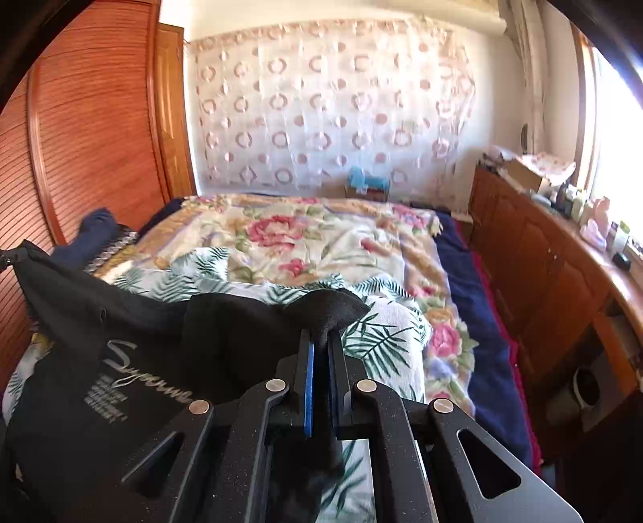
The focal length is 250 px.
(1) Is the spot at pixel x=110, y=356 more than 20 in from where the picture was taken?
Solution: No.
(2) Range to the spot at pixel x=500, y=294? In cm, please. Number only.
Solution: 127.1
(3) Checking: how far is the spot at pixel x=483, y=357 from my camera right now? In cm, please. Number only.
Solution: 57.1
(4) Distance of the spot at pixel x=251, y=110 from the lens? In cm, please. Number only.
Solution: 161.8
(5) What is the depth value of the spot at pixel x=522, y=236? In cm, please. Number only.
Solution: 106.2
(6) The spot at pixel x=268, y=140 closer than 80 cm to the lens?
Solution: No.
